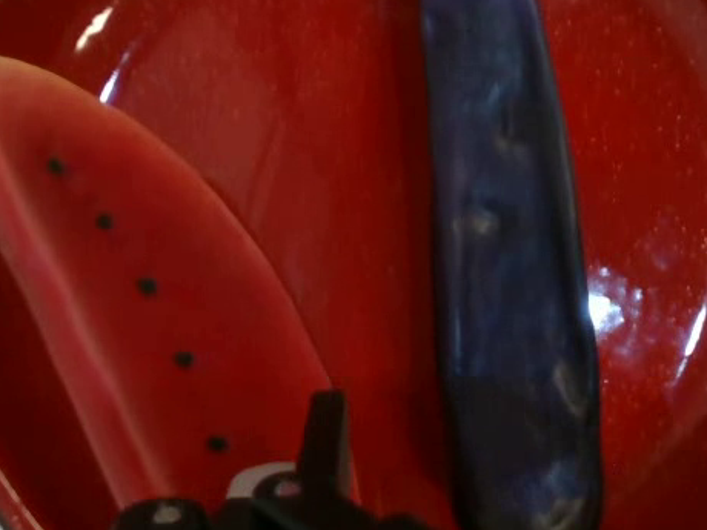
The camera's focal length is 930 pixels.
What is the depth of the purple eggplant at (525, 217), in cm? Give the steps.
Actual span ≈ 3.3 cm
Endpoints: (435, 225), (576, 213)
Span in pixels = √((576 - 435)² + (225 - 213)²) = 142 px
Distance from the camera = focal length × actual span / span in pixels = 930 × 3.3 / 142 = 21.6 cm
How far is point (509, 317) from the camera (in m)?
0.214
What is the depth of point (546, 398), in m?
0.211
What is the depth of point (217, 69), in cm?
26.5
